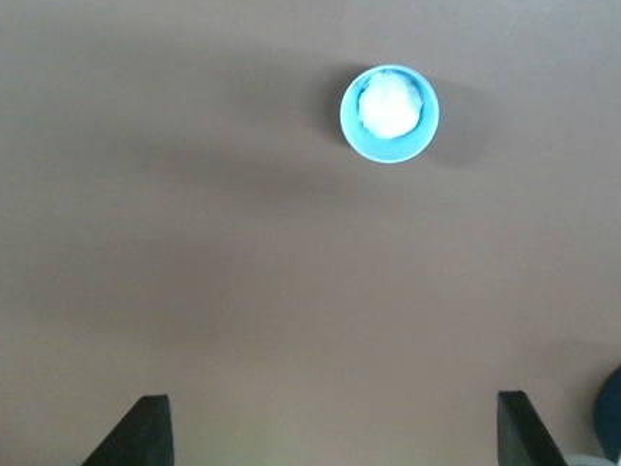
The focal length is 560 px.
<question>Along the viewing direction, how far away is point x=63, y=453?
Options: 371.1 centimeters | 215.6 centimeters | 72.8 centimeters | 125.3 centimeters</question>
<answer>72.8 centimeters</answer>
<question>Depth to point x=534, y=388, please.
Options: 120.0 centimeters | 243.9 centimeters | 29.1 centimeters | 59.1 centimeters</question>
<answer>59.1 centimeters</answer>
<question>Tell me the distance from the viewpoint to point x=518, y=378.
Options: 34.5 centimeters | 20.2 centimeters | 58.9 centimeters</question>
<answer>58.9 centimeters</answer>
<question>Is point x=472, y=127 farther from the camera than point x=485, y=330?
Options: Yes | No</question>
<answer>No</answer>
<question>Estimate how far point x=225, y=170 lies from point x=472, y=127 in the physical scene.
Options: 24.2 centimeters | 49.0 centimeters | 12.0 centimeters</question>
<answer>24.2 centimeters</answer>
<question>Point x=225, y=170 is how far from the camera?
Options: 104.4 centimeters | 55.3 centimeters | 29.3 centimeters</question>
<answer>55.3 centimeters</answer>
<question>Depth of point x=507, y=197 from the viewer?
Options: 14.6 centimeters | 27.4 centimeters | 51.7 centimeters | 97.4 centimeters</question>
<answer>51.7 centimeters</answer>
